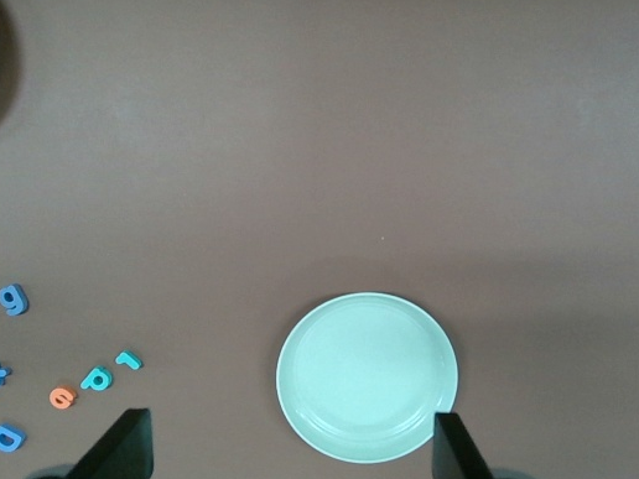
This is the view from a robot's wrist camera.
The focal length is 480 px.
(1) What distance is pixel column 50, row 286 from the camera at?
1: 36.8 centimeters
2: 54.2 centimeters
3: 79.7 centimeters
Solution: 2
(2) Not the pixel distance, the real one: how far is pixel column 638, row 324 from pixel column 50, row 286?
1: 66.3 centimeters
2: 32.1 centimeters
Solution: 1
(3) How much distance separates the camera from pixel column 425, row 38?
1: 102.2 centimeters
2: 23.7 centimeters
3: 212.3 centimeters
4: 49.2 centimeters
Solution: 4
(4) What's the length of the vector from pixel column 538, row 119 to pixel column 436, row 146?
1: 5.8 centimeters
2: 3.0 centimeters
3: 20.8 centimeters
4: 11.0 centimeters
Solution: 4
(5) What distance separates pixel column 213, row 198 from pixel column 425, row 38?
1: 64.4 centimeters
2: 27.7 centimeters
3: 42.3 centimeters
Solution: 2
